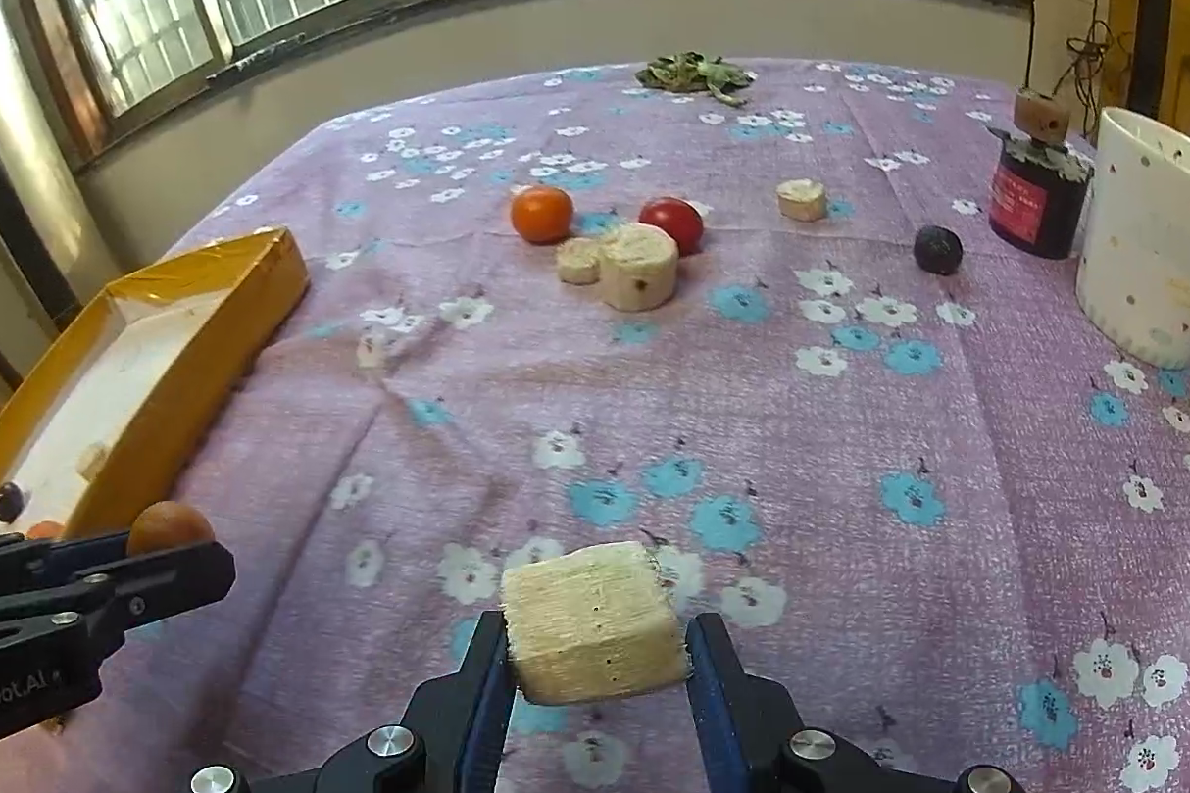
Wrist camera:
> Any idea how wide the pale cane chunk at (590, 617) is, in cm? Just the number.
3.2
> distance from camera to the pale cane chunk at (590, 617), in cm? Just the number.
11.1
> When you look at this photo, can you tell me which of the two, the red tomato at (677, 219) or the flowered purple cloth at (988, 537), is positioned farther away from the camera that took it?
red tomato
